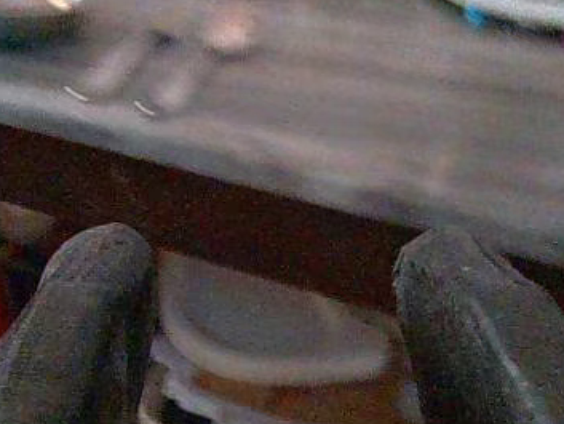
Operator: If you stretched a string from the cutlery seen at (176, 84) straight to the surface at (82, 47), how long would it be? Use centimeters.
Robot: The surface at (82, 47) lies at a distance from the cutlery seen at (176, 84) of about 8.3 centimeters.
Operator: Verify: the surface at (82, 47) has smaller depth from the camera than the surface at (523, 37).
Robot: yep
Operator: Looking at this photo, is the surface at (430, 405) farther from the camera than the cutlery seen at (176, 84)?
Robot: nope
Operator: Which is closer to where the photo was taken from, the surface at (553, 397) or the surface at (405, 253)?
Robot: When the surface at (553, 397) and the surface at (405, 253) are compared by distance to the camera, the closer is the surface at (553, 397).
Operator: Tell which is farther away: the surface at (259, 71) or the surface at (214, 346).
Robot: Of the two, the surface at (259, 71) and the surface at (214, 346), the farther is the surface at (214, 346).
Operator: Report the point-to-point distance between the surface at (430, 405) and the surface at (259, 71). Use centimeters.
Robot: The actual distance between the surface at (430, 405) and the surface at (259, 71) is close to 36.0 centimeters.
